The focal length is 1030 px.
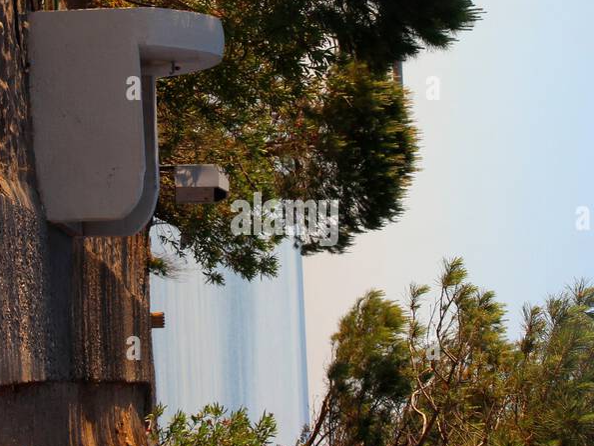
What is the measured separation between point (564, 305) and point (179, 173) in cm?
313

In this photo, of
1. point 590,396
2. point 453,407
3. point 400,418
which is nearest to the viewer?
point 590,396

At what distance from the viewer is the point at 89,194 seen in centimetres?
587

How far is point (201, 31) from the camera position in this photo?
6092 mm

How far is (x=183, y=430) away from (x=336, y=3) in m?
3.45

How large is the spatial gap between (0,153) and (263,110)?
380 cm

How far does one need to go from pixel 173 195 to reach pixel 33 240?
3.72 m

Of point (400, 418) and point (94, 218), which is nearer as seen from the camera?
point (94, 218)

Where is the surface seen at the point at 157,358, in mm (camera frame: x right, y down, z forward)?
(-1480, 1432, 10878)

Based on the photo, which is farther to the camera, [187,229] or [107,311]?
[187,229]

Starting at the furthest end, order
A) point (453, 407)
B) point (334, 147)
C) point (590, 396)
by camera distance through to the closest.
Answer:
point (334, 147), point (453, 407), point (590, 396)

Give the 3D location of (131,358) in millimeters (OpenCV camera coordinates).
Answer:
(-1376, 1123, 8530)

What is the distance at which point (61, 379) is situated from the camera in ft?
20.2

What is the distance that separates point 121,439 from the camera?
26.1 feet

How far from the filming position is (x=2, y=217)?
497 cm

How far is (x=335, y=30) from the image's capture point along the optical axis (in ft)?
26.6

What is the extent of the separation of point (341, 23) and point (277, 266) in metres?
3.95

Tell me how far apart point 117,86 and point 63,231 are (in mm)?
979

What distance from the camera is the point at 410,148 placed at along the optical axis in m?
10.2

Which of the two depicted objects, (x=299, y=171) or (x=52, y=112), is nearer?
(x=52, y=112)

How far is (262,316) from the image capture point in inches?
759

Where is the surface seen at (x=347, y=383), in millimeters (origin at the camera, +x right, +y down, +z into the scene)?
(437, 1378, 8847)

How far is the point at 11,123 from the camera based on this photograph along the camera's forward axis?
546 cm
